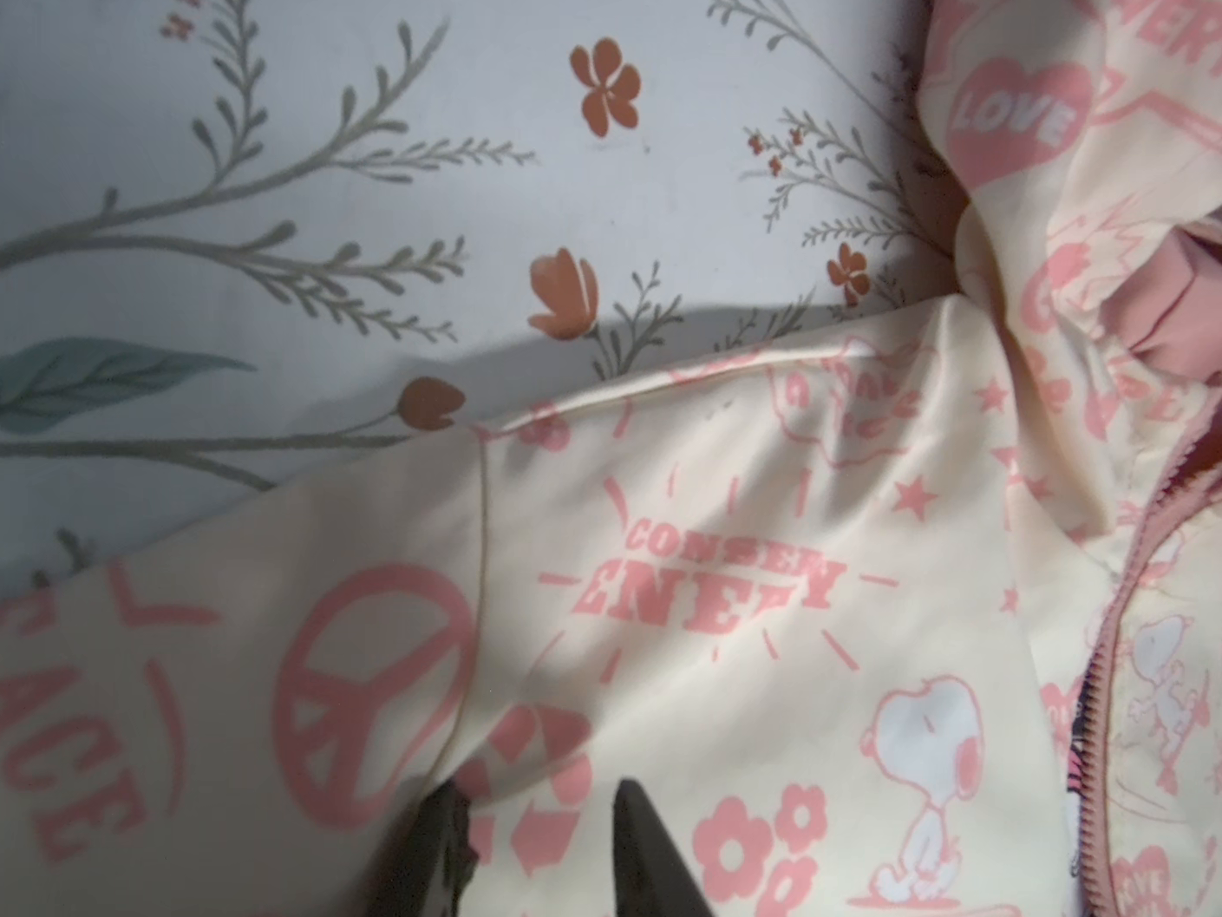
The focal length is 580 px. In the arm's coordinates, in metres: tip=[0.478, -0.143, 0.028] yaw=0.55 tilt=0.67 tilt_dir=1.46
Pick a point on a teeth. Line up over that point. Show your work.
Teeth: pixel (1101, 682)
Spot straight below the gripper: (531, 808)
Offset right in the image ≈ 0.193 m
Offset up in the image ≈ -0.005 m (as if seen from straight overhead; perspective puts the point's pixel above the landing spot)
Image right, in the arm's axes = (cos(yaw), sin(yaw)) = (cos(0.55), sin(0.55)) = (0.853, 0.523)
Image up, in the arm's axes = (-sin(yaw), cos(yaw)) = (-0.523, 0.853)
Move = offset right × image right + offset up × image up = 0.193 × (0.853, 0.523) + (-0.005) × (-0.523, 0.853) = (0.167, 0.097) m
Goal = tip + move = (0.478, -0.143) + (0.167, 0.097) = (0.645, -0.046) m
Distance to move = √(0.167² + 0.097²) = 0.193 m
Lined up already (within 0.02 m)? 0.193 ≥ 0.02, so no
